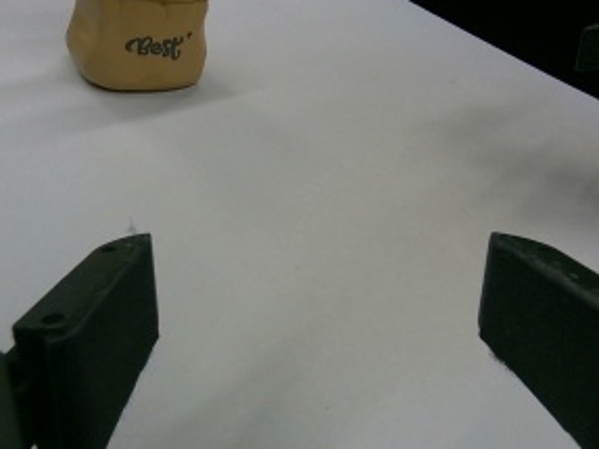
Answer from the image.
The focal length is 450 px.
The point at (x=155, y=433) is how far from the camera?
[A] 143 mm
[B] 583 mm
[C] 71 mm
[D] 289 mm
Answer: [A]
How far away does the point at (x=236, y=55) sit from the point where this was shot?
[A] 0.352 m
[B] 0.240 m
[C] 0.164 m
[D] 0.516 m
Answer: [A]
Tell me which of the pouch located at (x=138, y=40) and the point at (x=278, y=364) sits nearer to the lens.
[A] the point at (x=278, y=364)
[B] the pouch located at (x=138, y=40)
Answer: [A]
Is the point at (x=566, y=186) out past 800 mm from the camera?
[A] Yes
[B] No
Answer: [B]
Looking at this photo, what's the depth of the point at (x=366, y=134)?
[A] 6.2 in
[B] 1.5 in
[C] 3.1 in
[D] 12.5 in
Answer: [D]
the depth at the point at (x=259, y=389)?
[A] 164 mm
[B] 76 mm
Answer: [A]
